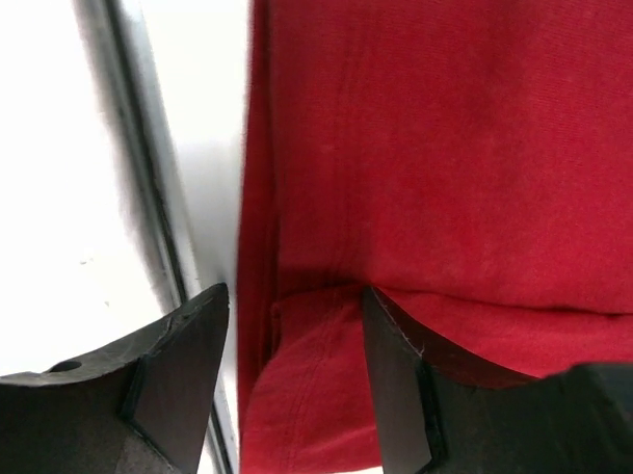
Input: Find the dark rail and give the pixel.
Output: column 144, row 204
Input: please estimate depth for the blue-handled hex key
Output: I can't spot any blue-handled hex key.
